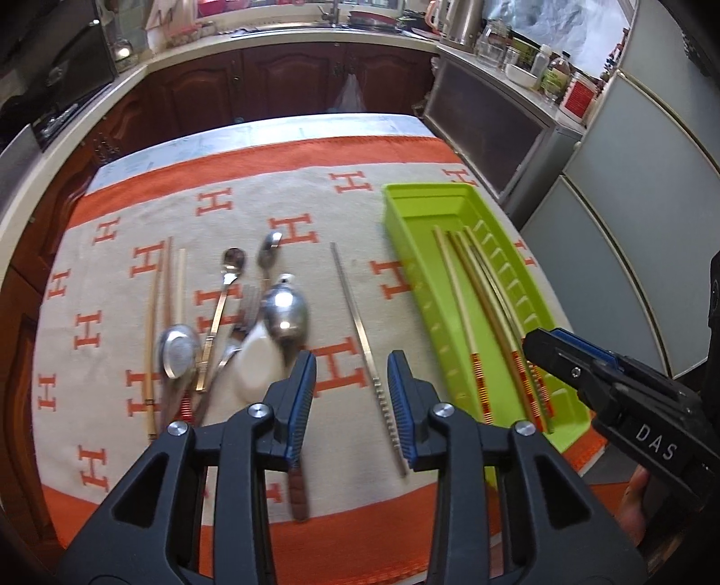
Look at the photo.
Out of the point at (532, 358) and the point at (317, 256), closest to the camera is the point at (532, 358).
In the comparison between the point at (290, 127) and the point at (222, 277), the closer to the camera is the point at (222, 277).
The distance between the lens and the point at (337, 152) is 37.2 cm.
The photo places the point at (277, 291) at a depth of 23.4 cm.
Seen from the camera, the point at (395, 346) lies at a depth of 23.2 cm.
